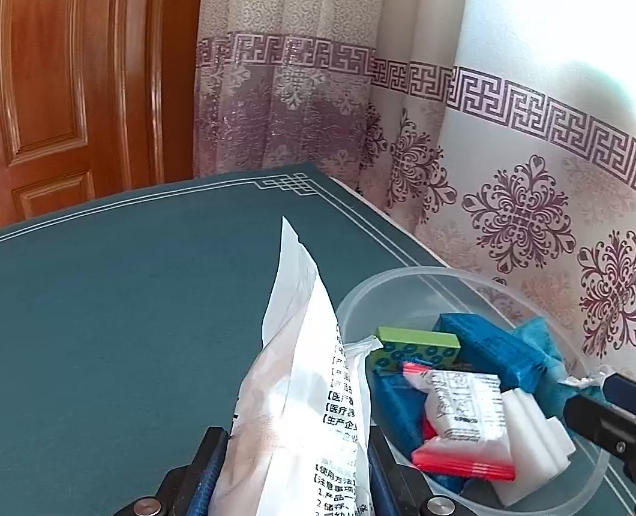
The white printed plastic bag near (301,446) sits 3.1 inches from the camera.
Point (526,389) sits 7.7 inches from the camera.
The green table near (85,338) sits 9.2 inches from the camera.
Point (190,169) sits 33.2 inches from the camera.
